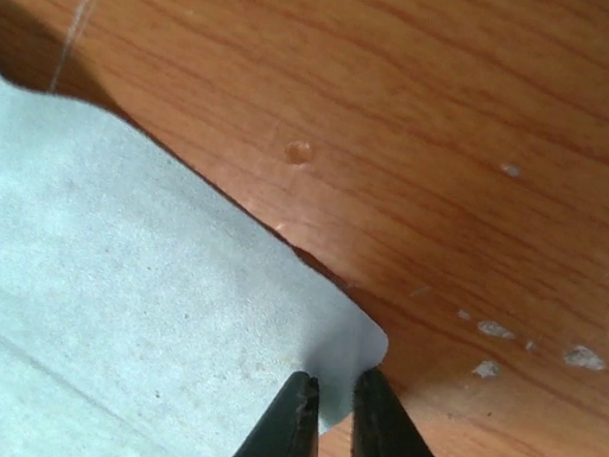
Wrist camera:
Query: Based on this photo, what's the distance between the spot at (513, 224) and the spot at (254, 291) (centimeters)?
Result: Around 4.9 cm, point to point.
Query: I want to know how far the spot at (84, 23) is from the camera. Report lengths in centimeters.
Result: Around 8.0 cm.
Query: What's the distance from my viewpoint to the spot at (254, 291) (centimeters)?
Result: 9.2 cm, roughly.
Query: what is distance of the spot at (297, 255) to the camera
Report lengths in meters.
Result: 0.086 m, roughly.
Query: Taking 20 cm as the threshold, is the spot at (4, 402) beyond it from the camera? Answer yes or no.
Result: no
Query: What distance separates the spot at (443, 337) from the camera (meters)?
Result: Somewhere near 0.085 m.
